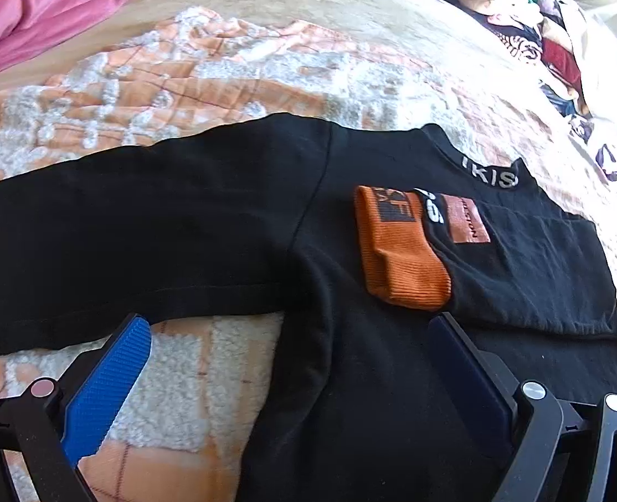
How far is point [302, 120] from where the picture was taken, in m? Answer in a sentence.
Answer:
In camera coordinates, point [302, 120] has a depth of 0.264m.
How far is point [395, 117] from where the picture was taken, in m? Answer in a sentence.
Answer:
In camera coordinates, point [395, 117] has a depth of 0.344m.
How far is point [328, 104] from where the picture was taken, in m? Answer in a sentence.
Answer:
In camera coordinates, point [328, 104] has a depth of 0.314m.
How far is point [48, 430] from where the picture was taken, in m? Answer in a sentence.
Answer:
In camera coordinates, point [48, 430] has a depth of 0.047m.
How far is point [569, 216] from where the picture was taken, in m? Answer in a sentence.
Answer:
In camera coordinates, point [569, 216] has a depth of 0.348m.
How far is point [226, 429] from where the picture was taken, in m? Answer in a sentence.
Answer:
In camera coordinates, point [226, 429] has a depth of 0.148m.
